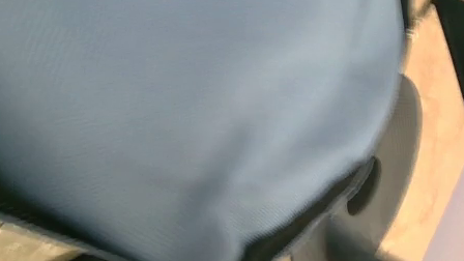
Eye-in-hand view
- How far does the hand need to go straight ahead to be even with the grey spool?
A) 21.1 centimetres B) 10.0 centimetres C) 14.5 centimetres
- C
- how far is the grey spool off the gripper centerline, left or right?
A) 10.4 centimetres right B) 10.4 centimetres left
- A
